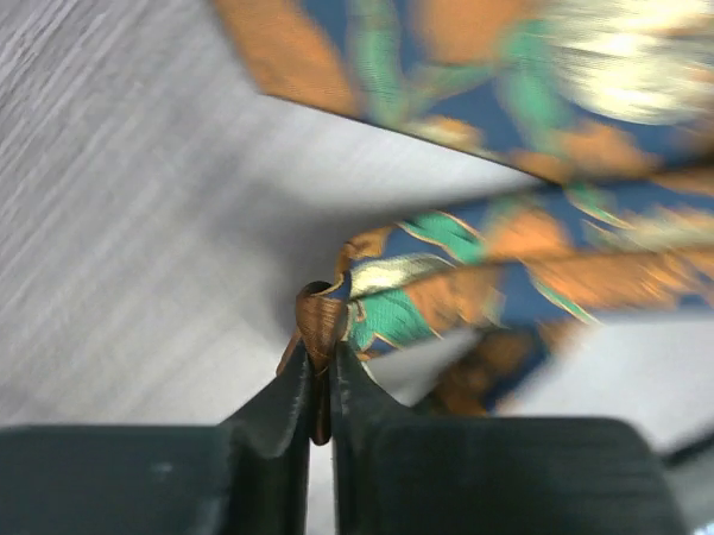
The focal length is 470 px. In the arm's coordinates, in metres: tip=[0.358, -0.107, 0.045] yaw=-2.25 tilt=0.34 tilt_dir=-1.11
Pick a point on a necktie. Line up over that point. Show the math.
Necktie: at (588, 95)
Spot straight below the gripper: (312, 290)
Offset right in the image ≈ 0.093 m
Offset up in the image ≈ 0.068 m
Image right, in the arm's axes = (cos(yaw), sin(yaw)) = (cos(-2.25), sin(-2.25)) = (-0.628, -0.778)
Image up, in the arm's axes = (-sin(yaw), cos(yaw)) = (0.778, -0.628)
Move = offset right × image right + offset up × image up = 0.093 × (-0.628, -0.778) + 0.068 × (0.778, -0.628) = (-0.005, -0.115) m
Goal = tip + move = (0.358, -0.107) + (-0.005, -0.115) = (0.353, -0.222) m
Distance to move = √((-0.005)² + (-0.115)²) = 0.115 m
Lined up to begin with (within 0.02 m)? 0.115 ≥ 0.02, so no
